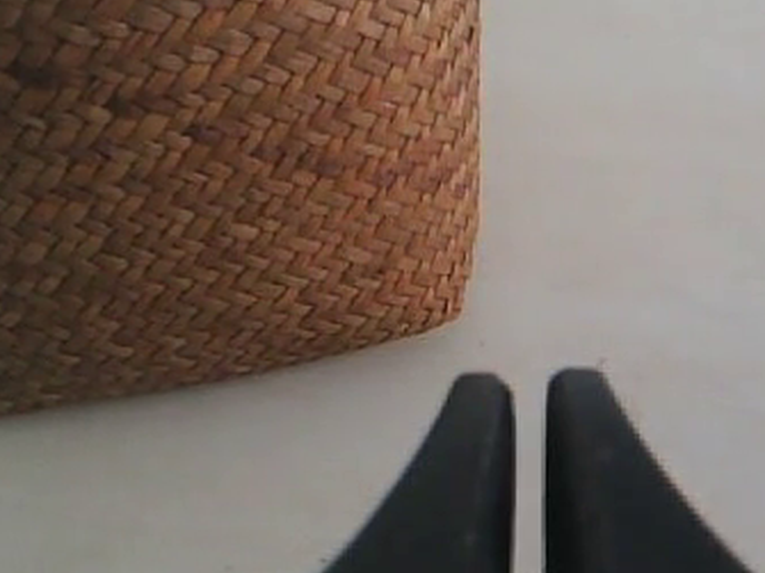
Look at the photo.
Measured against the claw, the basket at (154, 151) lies left.
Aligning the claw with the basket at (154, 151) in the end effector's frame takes 0.093 metres left and 0.026 metres down.
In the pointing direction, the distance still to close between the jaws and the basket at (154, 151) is 0.162 metres.
